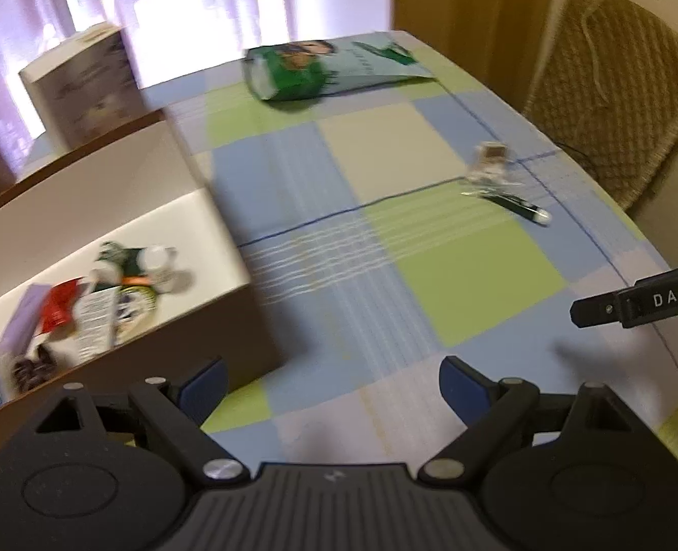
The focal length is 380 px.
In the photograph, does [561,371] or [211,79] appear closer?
[561,371]

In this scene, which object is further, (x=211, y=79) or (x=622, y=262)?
(x=211, y=79)

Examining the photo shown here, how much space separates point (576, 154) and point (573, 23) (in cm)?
34.3

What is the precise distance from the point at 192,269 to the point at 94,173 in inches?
5.85

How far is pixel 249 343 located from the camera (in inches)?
9.40

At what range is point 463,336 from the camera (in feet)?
0.980

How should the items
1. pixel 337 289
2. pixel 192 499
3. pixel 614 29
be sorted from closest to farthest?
pixel 192 499 → pixel 337 289 → pixel 614 29

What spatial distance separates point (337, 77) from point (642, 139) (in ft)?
2.219

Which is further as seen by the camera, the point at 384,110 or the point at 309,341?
the point at 384,110

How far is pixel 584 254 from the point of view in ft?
1.118

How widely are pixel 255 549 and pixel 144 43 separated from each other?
1.603 meters

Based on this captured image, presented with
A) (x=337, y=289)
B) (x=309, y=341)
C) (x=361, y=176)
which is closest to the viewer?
(x=309, y=341)

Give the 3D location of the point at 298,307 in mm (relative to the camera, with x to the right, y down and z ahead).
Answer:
(-34, 27, 322)

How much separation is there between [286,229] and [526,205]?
10.06 inches

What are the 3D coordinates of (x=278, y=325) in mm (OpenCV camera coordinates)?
(-51, 42, 312)

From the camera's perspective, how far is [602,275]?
0.325 m

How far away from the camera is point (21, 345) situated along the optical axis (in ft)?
0.926

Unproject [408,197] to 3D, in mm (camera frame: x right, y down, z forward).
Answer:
(74, -83, 393)

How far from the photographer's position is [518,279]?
1.079 ft

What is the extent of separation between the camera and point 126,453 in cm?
5.8

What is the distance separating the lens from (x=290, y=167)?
0.427m

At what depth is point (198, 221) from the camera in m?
0.381

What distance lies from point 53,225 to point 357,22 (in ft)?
3.804
